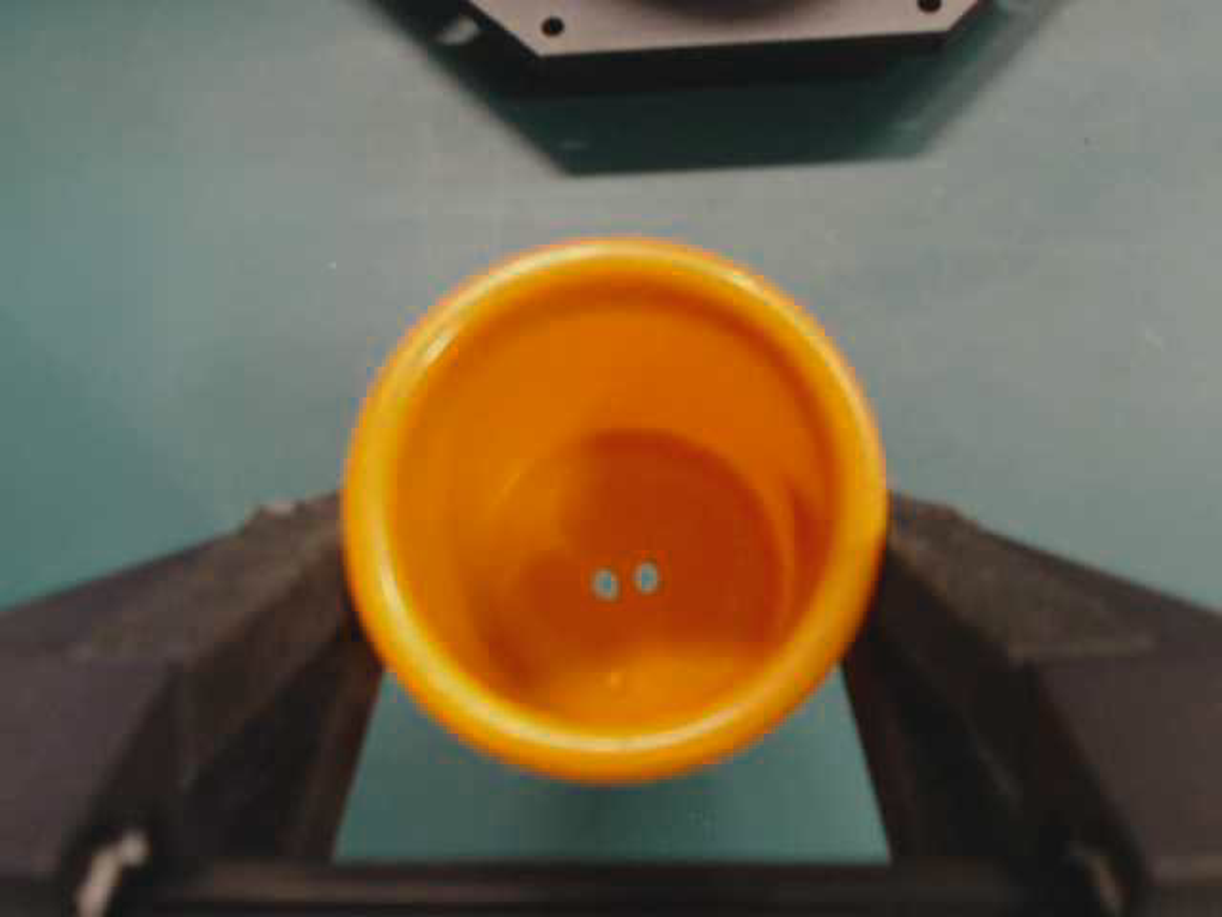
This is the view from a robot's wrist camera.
the orange-yellow cup real width (cm) = 5.3
